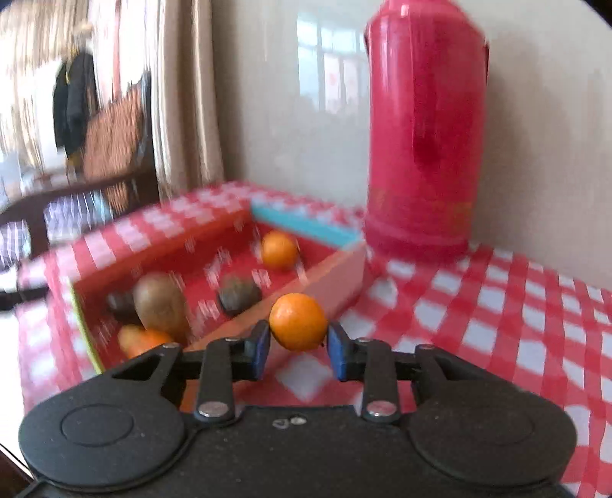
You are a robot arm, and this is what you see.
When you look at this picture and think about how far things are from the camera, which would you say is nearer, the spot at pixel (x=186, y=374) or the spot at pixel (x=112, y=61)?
The spot at pixel (x=186, y=374).

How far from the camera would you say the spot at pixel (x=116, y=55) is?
Roughly 128.7 cm.

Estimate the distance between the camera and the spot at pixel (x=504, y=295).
Roughly 26.0 cm.

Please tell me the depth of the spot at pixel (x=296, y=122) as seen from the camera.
Roughly 55.2 cm.

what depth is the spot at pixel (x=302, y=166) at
Roughly 58.7 cm.

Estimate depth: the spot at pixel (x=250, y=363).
Roughly 9.3 cm.

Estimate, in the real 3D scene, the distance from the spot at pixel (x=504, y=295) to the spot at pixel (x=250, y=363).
Roughly 29.9 cm.

